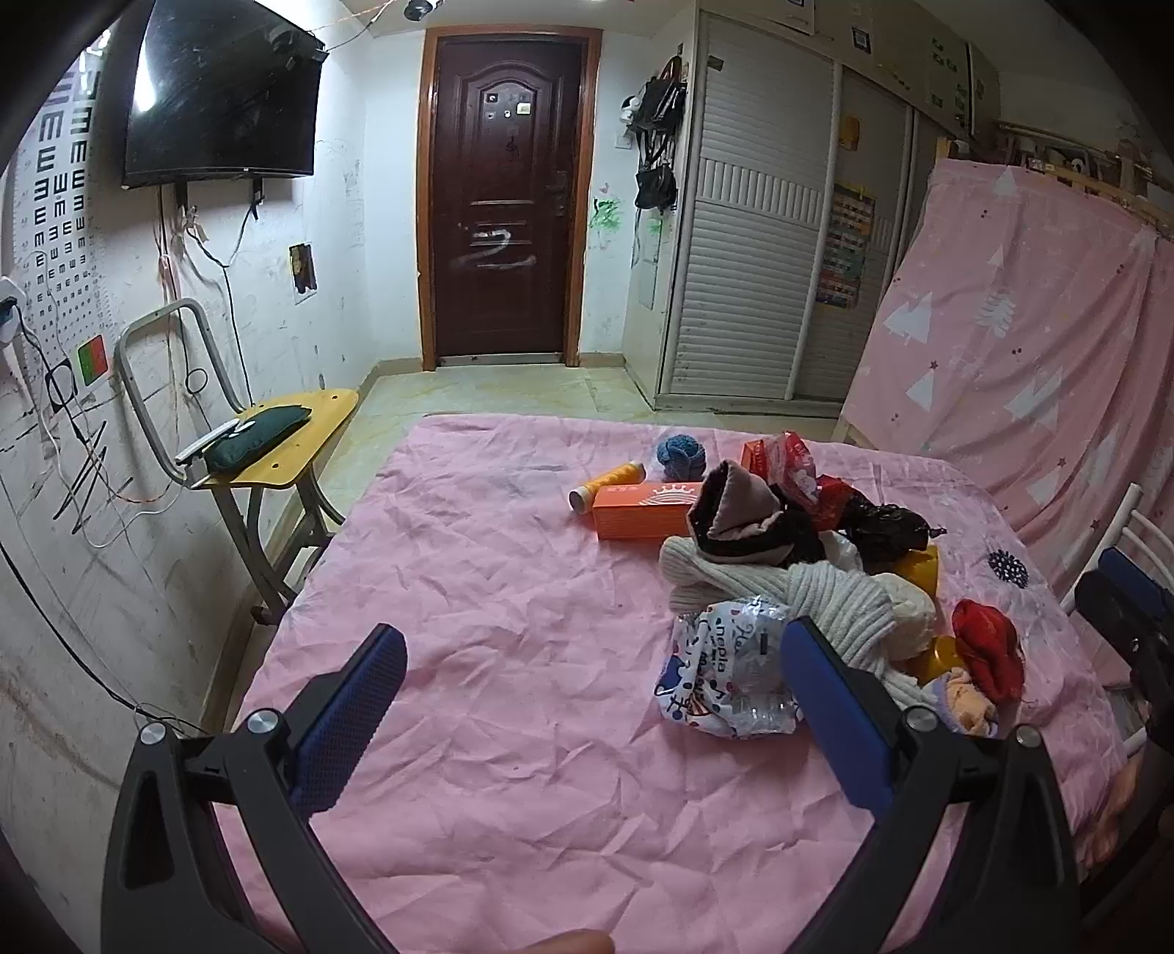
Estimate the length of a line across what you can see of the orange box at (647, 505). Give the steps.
Physical size ≈ 3.3 cm
Edge pixels: (647, 483), (647, 539)
Size in the image = 539 − 483 = 56 px
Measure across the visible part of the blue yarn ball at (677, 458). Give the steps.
Physical size ≈ 3.5 cm
Edge pixels: (657, 458), (705, 458)
Size in the image = 705 − 657 = 48 px
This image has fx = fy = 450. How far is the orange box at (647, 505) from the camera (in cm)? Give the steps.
Depth = focal length × physical size ÷ size in the image = 450 × 3.3 ÷ 56 = 26.5 cm
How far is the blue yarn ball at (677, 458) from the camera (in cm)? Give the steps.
Depth = focal length × physical size ÷ size in the image = 450 × 3.5 ÷ 48 = 32.8 cm
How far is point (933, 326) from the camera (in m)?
1.179
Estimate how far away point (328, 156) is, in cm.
120.7
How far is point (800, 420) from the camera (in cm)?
221.6
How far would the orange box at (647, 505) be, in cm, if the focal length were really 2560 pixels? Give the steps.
Depth = focal length × physical size ÷ size in the image = 2560 × 3.3 ÷ 56 = 150.9 cm
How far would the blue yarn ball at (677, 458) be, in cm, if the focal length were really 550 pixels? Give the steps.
Depth = focal length × physical size ÷ size in the image = 550 × 3.5 ÷ 48 = 40.1 cm
